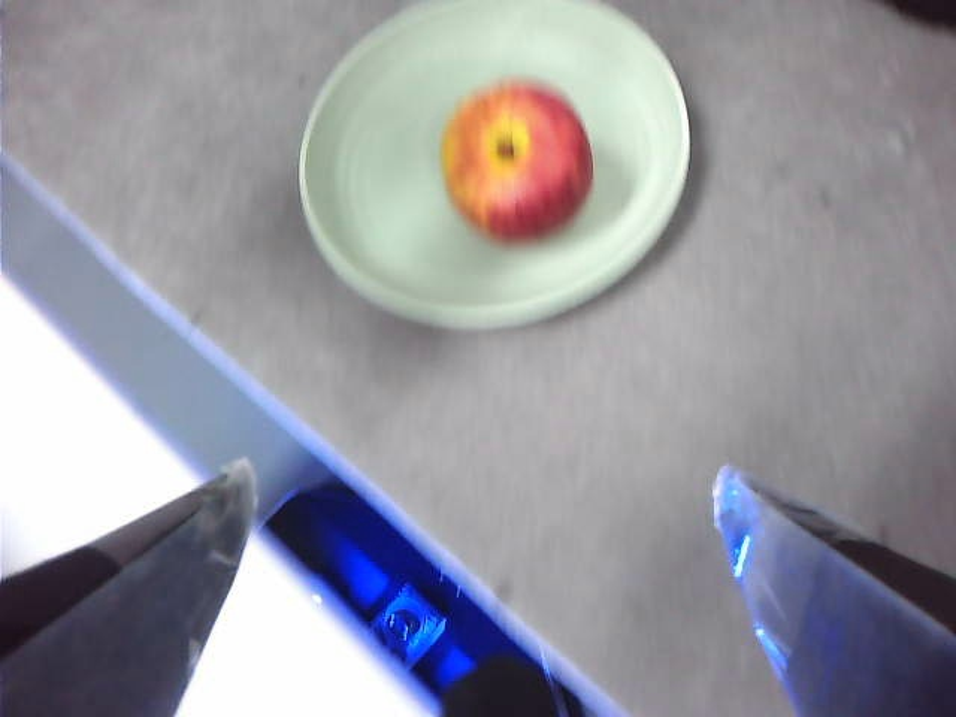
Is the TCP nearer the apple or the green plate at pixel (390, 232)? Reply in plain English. The apple, it's closer.
